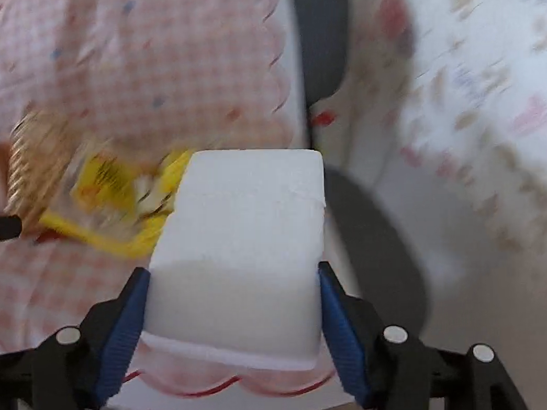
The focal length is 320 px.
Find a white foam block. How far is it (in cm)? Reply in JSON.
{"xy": [234, 290], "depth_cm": 10.6}
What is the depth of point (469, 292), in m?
0.426
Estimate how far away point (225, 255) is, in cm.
11.5
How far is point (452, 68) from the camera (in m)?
0.413
